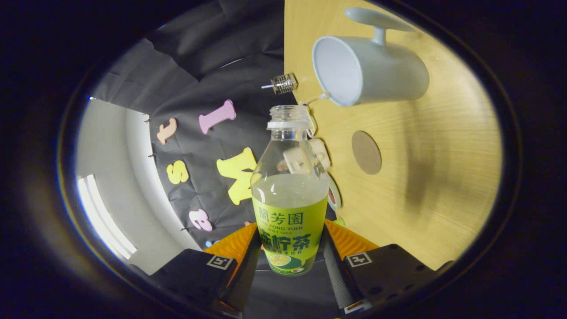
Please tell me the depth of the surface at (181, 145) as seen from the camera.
Depth: 81.9 cm.

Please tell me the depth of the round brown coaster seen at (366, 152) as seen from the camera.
Depth: 24.5 cm.

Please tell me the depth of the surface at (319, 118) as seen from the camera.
Depth: 47.9 cm.

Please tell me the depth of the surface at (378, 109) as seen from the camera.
Depth: 16.8 cm.

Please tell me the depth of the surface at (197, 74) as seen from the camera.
Depth: 72.1 cm.

